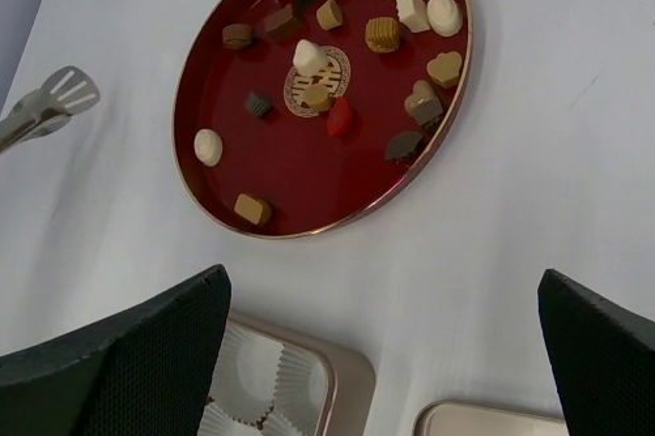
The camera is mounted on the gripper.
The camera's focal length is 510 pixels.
Q1. If I'm facing the camera, should I look to my right or left of the cream round candy seen at column 208, row 141 to find the tan chocolate seen at column 382, row 37?
[A] left
[B] right
A1. [A]

Q2. Moving sideways, through which edge could the cream round candy seen at column 208, row 141 leave the frame after the shorter trip: right or left?
[A] right
[B] left
A2. [B]

